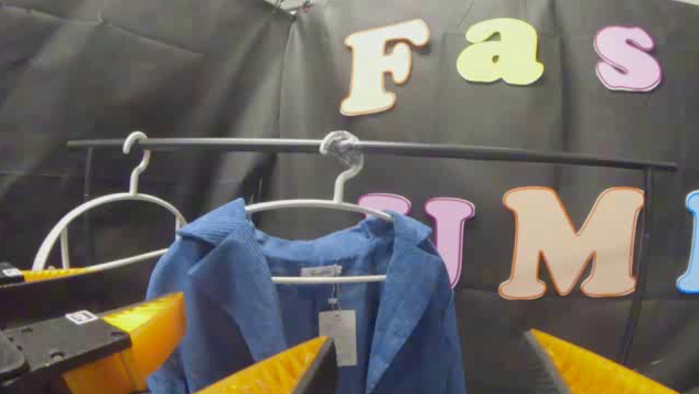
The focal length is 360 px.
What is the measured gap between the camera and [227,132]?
102.7 centimetres

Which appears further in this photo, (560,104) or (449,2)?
(449,2)

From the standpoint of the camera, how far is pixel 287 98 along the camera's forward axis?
3.934 feet

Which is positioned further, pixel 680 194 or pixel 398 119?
pixel 398 119

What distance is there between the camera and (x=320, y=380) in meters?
0.125

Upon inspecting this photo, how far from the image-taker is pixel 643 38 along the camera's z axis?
610 millimetres

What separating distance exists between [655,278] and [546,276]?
0.920 ft

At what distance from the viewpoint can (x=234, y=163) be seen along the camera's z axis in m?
1.015

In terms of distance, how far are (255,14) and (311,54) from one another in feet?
0.973

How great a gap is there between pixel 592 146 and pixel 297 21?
3.967ft

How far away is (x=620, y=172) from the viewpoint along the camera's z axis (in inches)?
24.79

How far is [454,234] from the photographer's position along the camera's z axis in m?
0.814

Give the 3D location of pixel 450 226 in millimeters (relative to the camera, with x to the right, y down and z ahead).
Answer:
(241, 83, 823)

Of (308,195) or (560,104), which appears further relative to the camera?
(308,195)

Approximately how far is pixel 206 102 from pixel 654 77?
124.0 cm

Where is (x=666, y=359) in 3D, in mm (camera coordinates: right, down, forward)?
(733, 467, 504)

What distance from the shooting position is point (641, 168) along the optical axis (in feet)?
1.152
